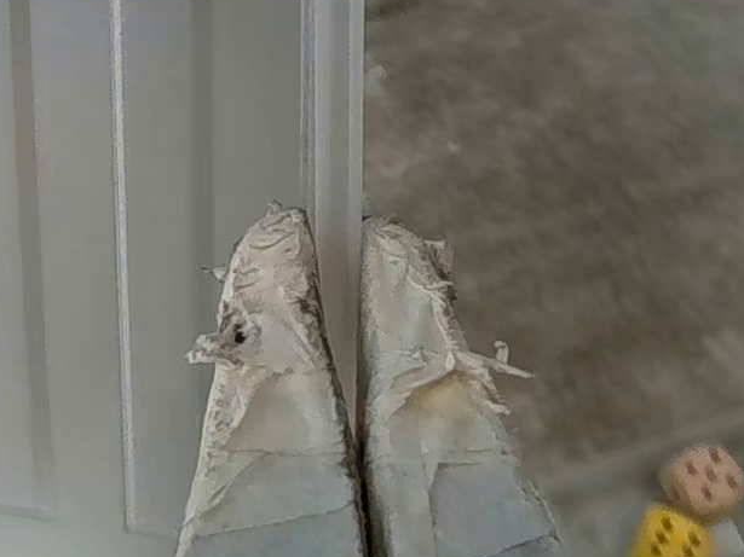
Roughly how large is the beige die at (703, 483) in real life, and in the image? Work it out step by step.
Physical span ≈ 5.9 cm
Edges: (681, 506), (731, 456)
Span in the image = √((731 − 681)² + (506 − 456)²) = 71 px
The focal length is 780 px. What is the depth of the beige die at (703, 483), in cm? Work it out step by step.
Distance = focal length × physical span ÷ span in the image = 780 × 5.9 ÷ 71 = 64.8 cm
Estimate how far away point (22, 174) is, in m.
0.196
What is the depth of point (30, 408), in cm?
21.0
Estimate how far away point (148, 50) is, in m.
0.182
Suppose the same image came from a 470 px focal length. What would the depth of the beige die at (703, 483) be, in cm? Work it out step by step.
Distance = focal length × physical span ÷ span in the image = 470 × 5.9 ÷ 71 = 39.1 cm
